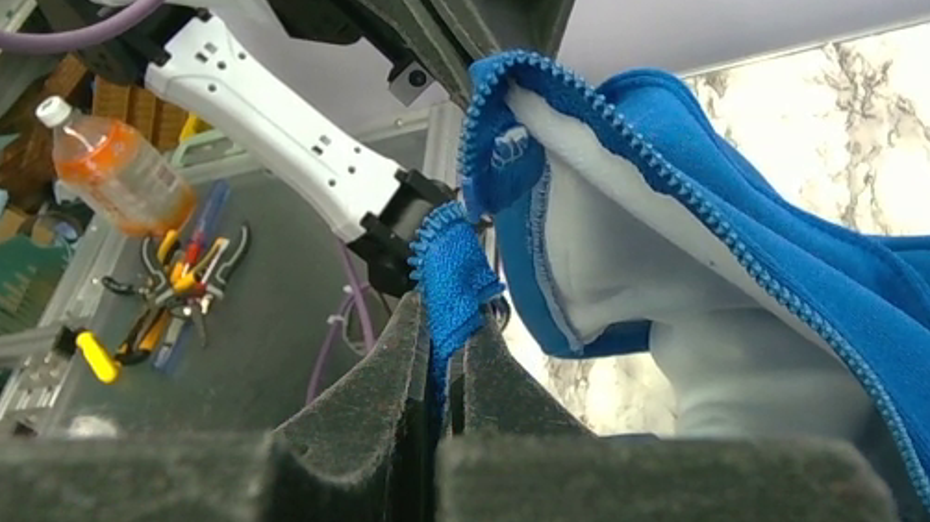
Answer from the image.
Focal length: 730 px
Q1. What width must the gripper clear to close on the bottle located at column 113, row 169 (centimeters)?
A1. I'd estimate 10.0 centimeters.

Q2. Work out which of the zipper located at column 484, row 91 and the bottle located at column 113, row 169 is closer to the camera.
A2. Should be the zipper.

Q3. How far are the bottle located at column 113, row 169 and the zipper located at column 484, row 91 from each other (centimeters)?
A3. About 79.2 centimeters, straight-line.

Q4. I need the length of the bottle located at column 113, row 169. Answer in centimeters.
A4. 20.2 centimeters end to end.

